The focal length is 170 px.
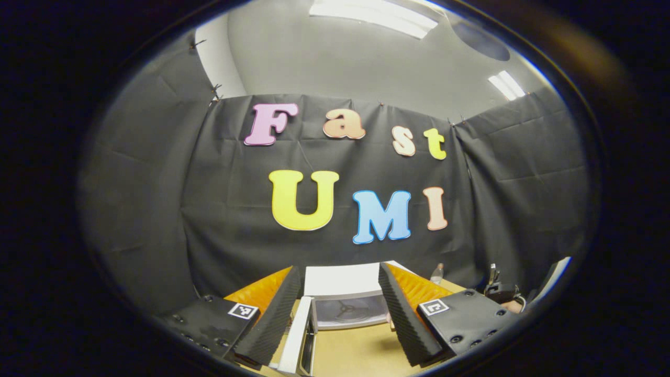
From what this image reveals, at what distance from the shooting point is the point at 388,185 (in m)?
0.933

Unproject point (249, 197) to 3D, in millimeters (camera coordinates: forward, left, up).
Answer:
(750, 420, -32)

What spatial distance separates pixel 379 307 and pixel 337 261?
34.6 cm

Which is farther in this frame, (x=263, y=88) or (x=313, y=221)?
(x=263, y=88)

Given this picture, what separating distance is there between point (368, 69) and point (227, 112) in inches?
72.81

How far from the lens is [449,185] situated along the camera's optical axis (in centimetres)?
101.8

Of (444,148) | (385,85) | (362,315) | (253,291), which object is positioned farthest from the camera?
(385,85)

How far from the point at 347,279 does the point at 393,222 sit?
0.482 meters

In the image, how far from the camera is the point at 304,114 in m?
0.924

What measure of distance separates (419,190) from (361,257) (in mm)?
586

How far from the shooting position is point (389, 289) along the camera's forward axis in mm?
104

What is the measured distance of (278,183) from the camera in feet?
2.634

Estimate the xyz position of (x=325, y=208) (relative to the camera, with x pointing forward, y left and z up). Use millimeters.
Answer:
(825, 46, -91)

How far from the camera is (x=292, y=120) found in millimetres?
900

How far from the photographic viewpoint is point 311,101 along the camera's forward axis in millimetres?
956

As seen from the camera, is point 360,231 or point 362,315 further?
point 360,231

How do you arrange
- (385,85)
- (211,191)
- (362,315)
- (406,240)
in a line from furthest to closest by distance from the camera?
(385,85) → (406,240) → (211,191) → (362,315)

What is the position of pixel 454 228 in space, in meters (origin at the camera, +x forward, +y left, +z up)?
(0.927, -0.841, -0.291)

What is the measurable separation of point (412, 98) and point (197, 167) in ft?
9.048

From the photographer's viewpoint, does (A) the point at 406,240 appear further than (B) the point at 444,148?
No

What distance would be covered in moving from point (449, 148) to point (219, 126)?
1.693 metres

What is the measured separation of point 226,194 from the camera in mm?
717

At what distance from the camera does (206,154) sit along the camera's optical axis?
717 millimetres
